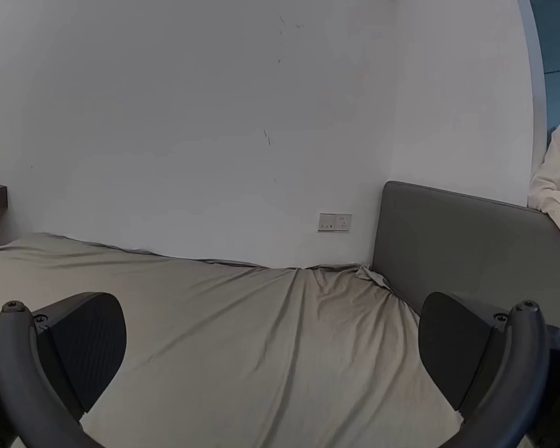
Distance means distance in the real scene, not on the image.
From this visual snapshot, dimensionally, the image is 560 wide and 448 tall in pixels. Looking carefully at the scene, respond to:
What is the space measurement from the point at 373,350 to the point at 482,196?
62.5cm

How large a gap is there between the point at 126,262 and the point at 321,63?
4.513ft

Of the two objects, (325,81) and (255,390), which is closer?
(255,390)

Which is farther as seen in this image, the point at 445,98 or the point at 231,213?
the point at 231,213

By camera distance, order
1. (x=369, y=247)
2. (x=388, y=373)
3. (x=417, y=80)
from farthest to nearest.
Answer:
(x=369, y=247) → (x=417, y=80) → (x=388, y=373)

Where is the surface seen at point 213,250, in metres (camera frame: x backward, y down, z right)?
(-1.321, 0.143, -0.334)

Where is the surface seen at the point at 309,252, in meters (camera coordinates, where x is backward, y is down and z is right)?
(-1.393, 0.152, 0.156)

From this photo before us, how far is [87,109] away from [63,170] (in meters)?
0.364

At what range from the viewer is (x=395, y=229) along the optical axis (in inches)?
46.94

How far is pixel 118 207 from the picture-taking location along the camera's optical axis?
119.1 cm

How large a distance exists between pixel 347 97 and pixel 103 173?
1324 mm

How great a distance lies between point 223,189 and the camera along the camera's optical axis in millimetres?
1241

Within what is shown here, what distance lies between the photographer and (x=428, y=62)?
0.939 meters

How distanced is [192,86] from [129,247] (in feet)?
2.927

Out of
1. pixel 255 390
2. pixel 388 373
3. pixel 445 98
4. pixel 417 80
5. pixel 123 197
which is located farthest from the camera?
pixel 123 197

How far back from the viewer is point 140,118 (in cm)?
108.6

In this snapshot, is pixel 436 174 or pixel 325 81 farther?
pixel 325 81

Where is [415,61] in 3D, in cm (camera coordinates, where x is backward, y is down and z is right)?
(-103.0, -78.0, 69.9)

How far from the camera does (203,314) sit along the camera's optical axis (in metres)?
0.884

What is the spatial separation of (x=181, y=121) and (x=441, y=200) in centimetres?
118.2

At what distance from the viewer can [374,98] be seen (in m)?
1.212

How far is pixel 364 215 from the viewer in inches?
54.24

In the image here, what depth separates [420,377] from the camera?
2.058 feet
